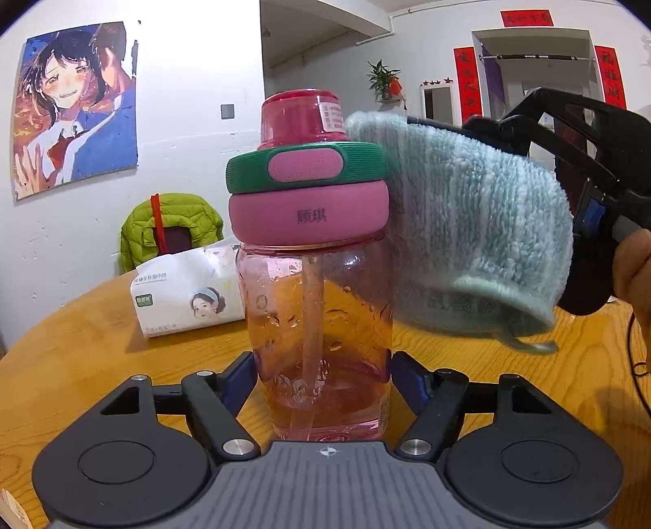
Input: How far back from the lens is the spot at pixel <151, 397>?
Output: It's 78 mm away.
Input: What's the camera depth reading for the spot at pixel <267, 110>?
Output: Depth: 90 mm.
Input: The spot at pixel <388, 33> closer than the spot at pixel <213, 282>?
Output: no
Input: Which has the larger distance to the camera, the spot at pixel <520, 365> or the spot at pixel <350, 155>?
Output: The spot at pixel <520, 365> is the more distant one.
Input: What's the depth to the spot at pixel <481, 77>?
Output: 2035 mm.
